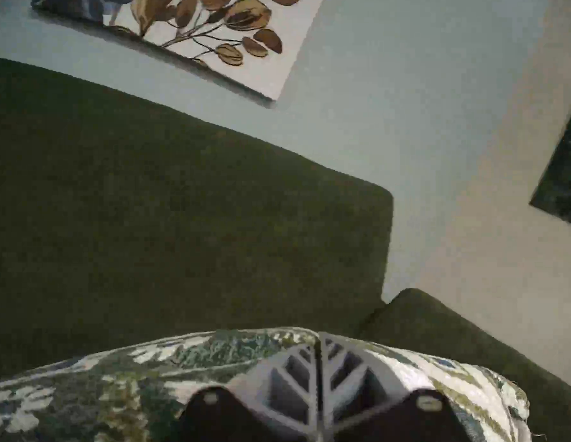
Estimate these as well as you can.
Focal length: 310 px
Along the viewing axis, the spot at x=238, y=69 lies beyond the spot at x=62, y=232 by 41 cm.
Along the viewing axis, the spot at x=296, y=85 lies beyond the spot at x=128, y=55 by 22 cm.
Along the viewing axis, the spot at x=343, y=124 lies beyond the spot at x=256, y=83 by 21 cm.
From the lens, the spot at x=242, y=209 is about 52 cm away.
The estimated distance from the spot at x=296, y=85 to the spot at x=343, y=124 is 22 cm.
